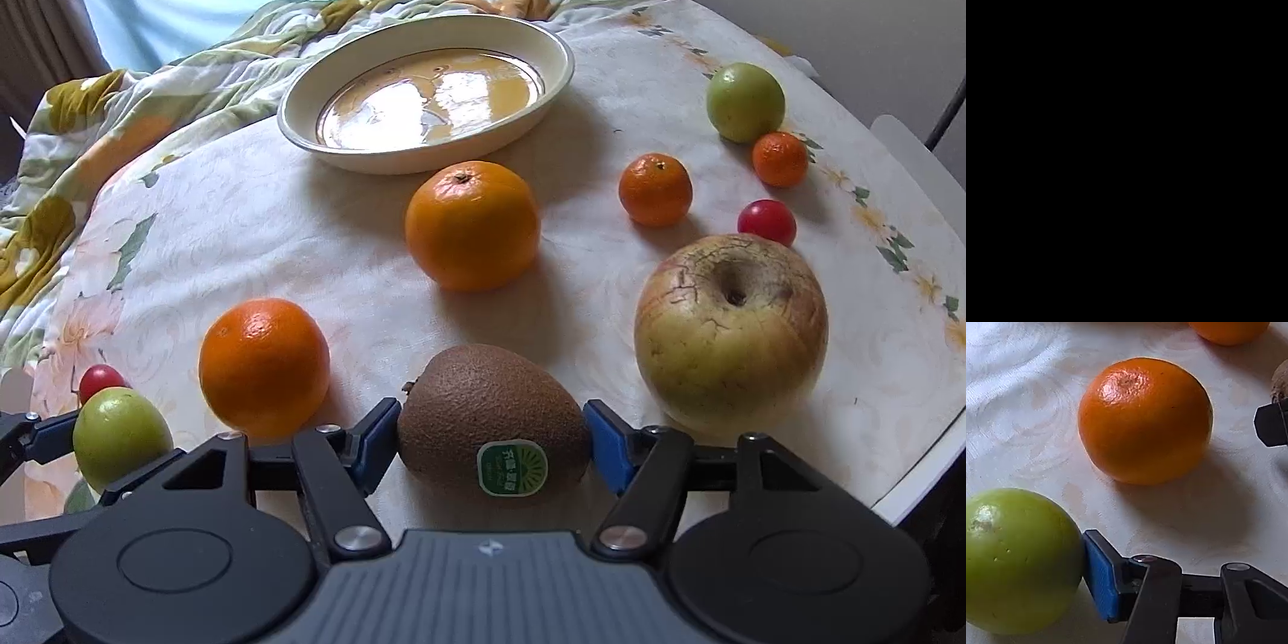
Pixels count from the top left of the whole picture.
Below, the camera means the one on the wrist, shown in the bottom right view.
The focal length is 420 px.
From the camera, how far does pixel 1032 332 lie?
0.246 meters

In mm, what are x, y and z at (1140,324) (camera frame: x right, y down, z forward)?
(11, -97, 251)

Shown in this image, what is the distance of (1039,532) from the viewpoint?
0.406ft

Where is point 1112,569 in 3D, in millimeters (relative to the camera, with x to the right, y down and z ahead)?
(-3, 23, 111)

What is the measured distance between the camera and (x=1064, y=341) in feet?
0.791

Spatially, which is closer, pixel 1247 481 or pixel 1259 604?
pixel 1259 604

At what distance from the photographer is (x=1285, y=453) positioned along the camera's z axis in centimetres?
20.3

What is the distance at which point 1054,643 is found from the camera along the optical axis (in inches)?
6.08

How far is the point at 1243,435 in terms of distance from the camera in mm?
208

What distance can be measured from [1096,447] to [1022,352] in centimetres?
10.3

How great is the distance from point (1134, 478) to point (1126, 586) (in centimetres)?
7.3

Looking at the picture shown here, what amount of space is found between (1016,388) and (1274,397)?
0.136 meters

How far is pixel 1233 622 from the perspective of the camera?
0.272 ft

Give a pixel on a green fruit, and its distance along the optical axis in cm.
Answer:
(1015,559), 11.9 cm

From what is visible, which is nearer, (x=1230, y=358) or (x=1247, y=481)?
(x=1247, y=481)

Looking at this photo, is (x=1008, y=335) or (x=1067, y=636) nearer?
(x=1067, y=636)

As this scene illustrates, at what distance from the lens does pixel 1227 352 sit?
24.0cm

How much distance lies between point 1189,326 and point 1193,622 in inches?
6.89
